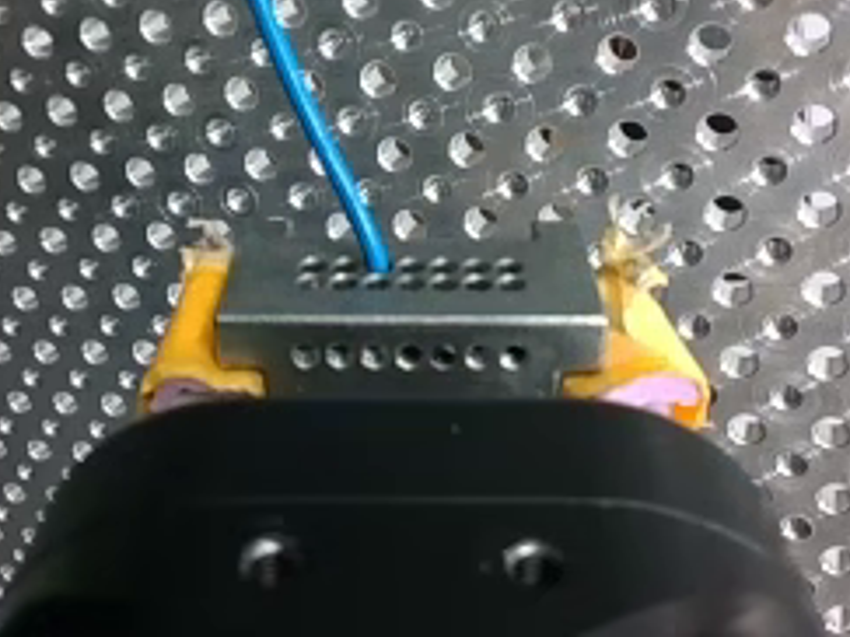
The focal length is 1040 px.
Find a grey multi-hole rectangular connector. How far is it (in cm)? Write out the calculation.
Location: (477, 323)
Opposite edges: (218, 317), (599, 308)
Apparent span = sqrt((599 - 218)**2 + (317 - 308)**2) = 381 px
Real span ~ 4.3 cm
Depth = focal length * real span / apparent span = 1040 * 4.3 / 381 = 11.7 cm
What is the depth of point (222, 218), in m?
0.298
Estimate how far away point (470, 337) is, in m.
0.115
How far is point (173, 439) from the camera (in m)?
0.086
